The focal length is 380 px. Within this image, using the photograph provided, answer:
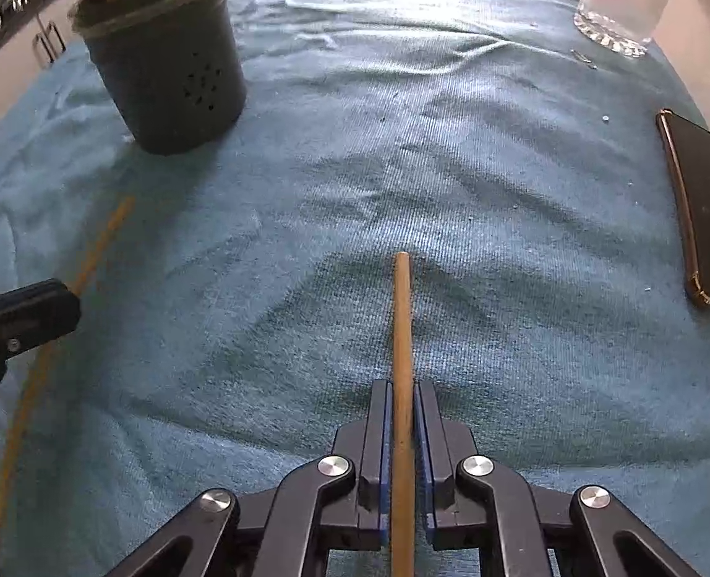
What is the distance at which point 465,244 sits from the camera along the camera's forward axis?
0.152 meters

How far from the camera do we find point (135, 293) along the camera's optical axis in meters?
0.152

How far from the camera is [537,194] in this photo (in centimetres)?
16.2

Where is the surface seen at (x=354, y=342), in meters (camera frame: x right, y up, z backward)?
(0.000, -0.020, -0.137)

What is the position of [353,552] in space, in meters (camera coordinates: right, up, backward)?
(-0.003, -0.087, -0.104)

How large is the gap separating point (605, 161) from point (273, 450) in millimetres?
217

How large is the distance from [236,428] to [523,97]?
0.757 feet

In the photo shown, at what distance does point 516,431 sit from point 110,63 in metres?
0.234

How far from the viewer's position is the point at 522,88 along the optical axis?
7.80 inches

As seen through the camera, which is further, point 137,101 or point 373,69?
point 373,69

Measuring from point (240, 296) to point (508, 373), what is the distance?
0.351 ft

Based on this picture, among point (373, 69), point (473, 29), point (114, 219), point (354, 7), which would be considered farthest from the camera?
point (354, 7)

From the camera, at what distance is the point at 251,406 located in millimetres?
129

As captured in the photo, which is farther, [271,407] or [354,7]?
[354,7]

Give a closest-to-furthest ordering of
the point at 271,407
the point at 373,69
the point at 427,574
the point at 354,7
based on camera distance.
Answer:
1. the point at 427,574
2. the point at 271,407
3. the point at 373,69
4. the point at 354,7

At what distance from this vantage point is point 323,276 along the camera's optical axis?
0.490ft

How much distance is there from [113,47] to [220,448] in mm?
176

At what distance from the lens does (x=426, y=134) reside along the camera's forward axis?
0.592ft

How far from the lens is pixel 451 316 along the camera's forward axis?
139 mm

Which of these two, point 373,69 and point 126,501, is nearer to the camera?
point 126,501

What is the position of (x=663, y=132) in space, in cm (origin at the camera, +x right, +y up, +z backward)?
(20.5, 10.8, -17.7)

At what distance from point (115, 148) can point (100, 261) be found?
0.088m

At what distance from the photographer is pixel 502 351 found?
0.433ft
